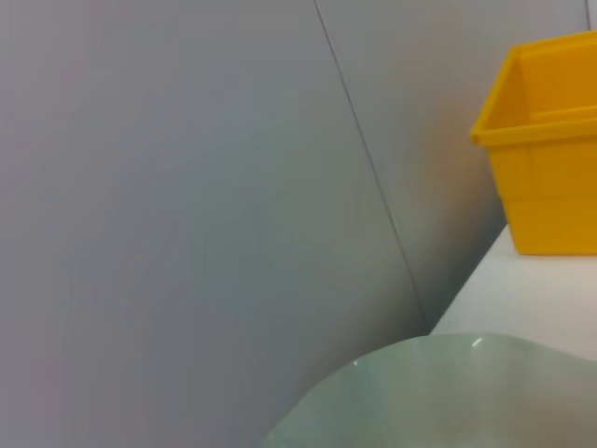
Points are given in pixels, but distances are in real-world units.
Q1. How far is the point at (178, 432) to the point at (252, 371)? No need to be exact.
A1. roughly 6cm

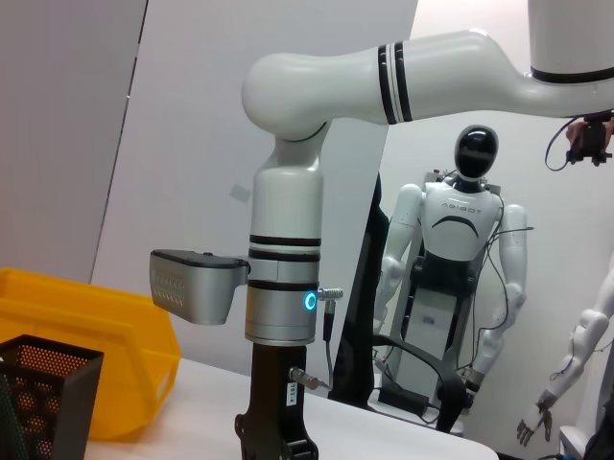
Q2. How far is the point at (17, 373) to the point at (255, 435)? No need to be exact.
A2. roughly 20cm

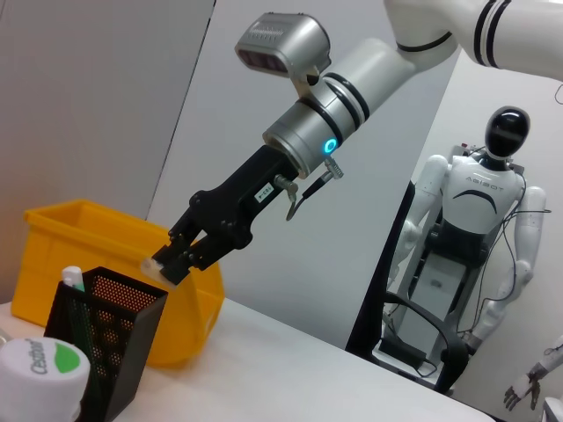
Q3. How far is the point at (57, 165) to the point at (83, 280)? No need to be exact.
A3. roughly 24cm

